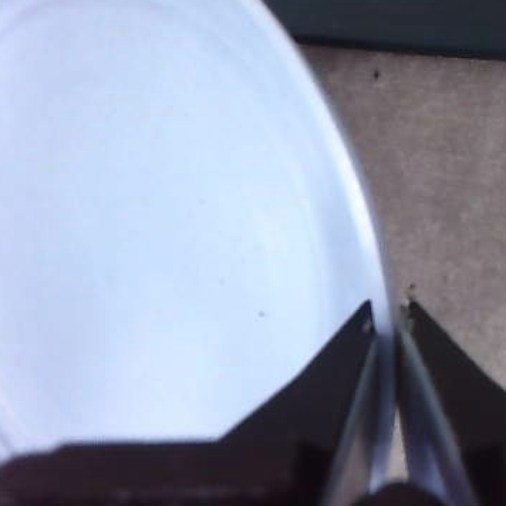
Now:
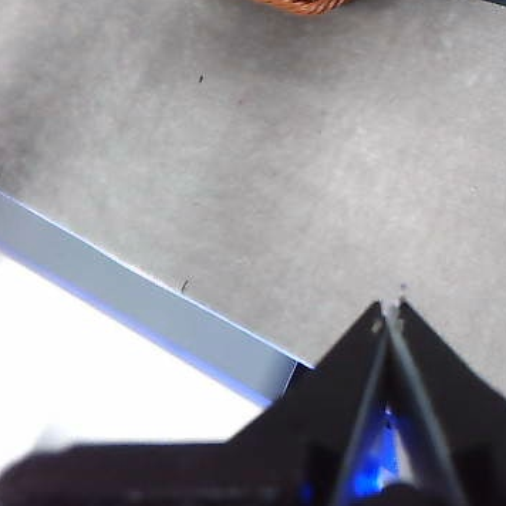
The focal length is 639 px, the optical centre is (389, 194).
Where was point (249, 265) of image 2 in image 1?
out of view
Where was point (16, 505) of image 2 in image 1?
on the gripper
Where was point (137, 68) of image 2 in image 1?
out of view
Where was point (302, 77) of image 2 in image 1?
hidden
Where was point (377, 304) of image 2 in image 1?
on the gripper
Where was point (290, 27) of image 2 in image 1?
hidden
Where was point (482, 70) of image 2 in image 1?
hidden
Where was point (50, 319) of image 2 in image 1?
out of view
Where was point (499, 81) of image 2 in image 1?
hidden
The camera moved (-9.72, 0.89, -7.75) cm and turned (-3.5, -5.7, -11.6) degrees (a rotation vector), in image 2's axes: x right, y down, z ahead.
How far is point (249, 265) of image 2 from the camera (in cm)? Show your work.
Same point in image 1: out of view, so can't triangulate
Depth by eye ≈ 44.8 cm
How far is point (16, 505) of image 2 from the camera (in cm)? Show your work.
Same point in image 1: it moves with the camera, so can't triangulate
Depth by eye ≈ 5.2 cm
